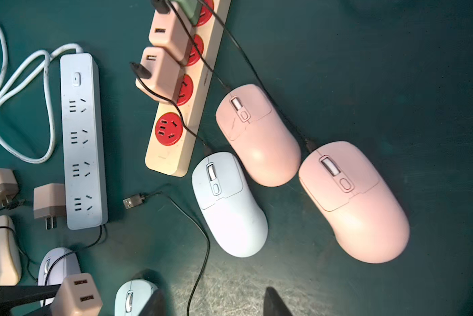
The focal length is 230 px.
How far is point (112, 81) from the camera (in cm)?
34.1
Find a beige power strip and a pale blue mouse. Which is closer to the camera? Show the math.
Beige power strip: pixel (190, 91), depth ≈ 26.7 cm
Pale blue mouse: pixel (231, 207), depth ≈ 23.2 cm
Compare the depths: 23.2 < 26.7
Answer: pale blue mouse
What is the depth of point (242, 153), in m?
0.242
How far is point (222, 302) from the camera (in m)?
0.260
